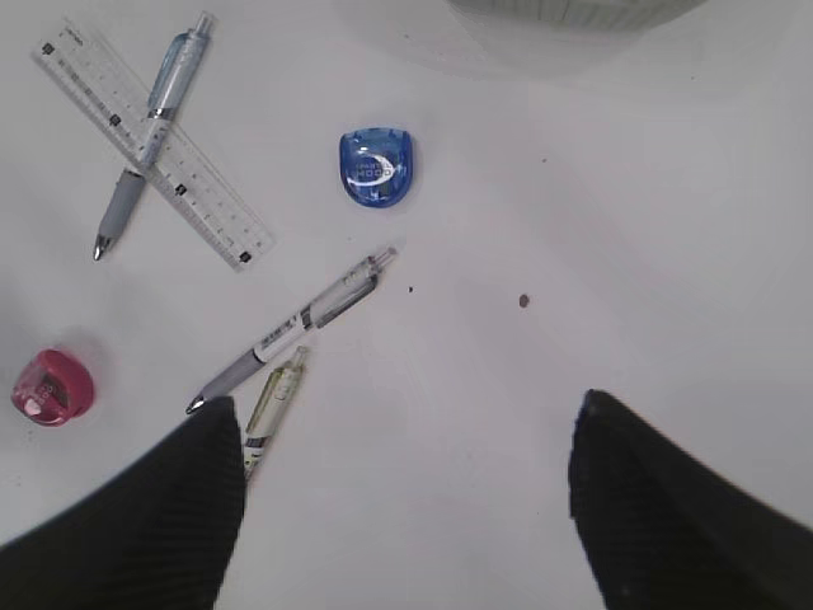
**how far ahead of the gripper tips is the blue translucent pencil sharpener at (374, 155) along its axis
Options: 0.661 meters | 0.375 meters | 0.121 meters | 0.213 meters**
0.213 meters

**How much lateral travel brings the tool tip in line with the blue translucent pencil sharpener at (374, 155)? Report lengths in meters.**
Left: 0.011 meters.

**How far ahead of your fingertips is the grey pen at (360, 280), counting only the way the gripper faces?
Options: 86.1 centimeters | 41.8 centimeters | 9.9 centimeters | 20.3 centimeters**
20.3 centimeters

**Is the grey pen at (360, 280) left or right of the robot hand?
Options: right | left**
left

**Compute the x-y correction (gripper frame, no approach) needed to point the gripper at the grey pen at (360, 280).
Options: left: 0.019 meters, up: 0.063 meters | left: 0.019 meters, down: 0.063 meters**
left: 0.019 meters, down: 0.063 meters

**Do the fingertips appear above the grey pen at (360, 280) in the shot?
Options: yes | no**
no

